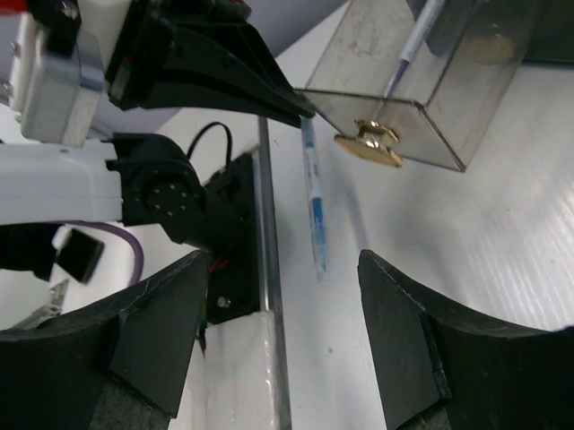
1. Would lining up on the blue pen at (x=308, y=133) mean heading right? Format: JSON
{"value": true}
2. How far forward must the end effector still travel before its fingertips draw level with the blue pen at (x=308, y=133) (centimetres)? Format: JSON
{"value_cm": 11.7}
